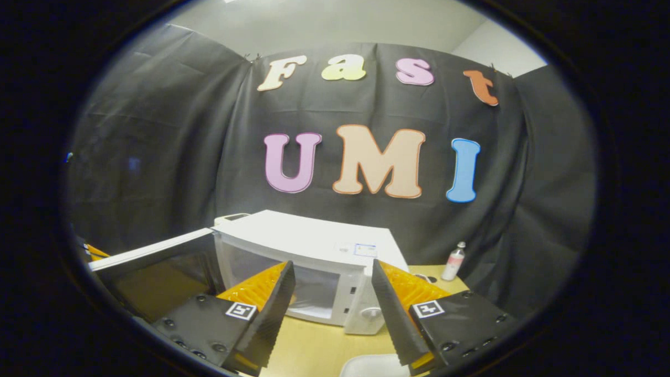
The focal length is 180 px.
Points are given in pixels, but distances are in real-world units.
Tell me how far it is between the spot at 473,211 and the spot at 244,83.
It comes to 155.2 centimeters.
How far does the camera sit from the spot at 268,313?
6.7 centimeters.
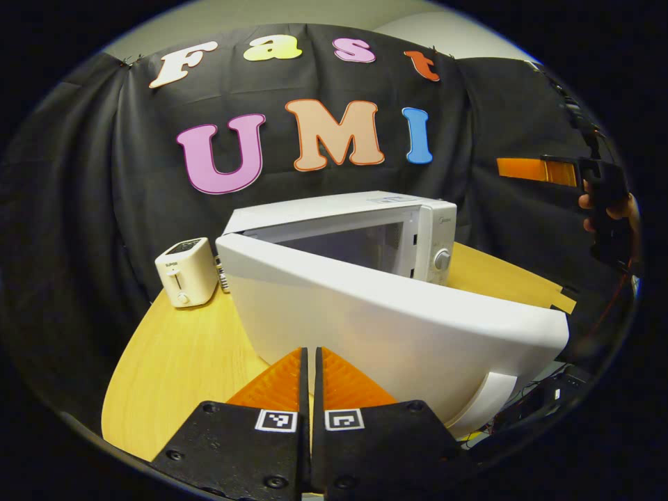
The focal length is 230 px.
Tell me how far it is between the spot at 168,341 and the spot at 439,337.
It comes to 49.4 centimeters.
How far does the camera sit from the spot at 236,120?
55.0 centimeters.
